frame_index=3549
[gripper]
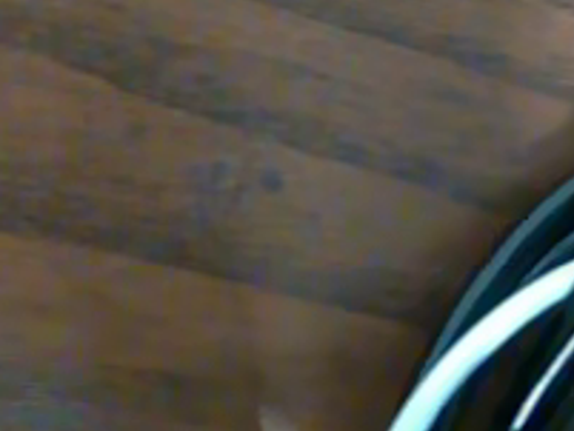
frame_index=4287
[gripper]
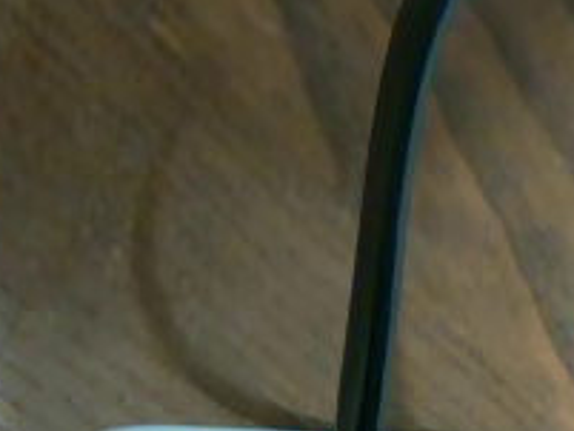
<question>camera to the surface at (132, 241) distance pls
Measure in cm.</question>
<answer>12.7 cm</answer>
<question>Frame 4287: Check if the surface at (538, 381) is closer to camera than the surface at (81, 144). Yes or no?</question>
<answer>no</answer>
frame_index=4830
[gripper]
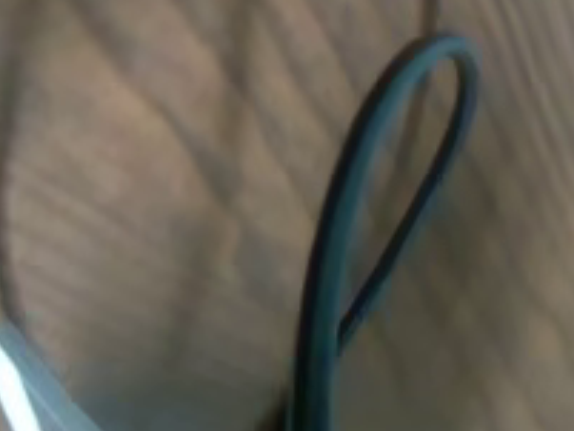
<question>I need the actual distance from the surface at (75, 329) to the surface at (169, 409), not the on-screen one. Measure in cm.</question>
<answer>4.2 cm</answer>
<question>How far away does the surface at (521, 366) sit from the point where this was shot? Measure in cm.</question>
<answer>33.7 cm</answer>
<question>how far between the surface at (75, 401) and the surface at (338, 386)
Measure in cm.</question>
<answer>8.8 cm</answer>
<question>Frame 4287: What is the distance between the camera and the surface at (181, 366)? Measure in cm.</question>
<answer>13.5 cm</answer>
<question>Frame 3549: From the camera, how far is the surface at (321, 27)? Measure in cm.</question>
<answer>9.5 cm</answer>
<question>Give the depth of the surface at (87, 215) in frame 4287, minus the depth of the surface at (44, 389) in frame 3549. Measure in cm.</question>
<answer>3.0 cm</answer>
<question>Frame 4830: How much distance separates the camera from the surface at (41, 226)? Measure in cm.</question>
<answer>16.5 cm</answer>
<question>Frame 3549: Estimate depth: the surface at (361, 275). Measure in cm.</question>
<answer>10.0 cm</answer>
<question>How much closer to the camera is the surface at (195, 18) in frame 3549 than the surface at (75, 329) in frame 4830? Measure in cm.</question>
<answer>9.1 cm</answer>
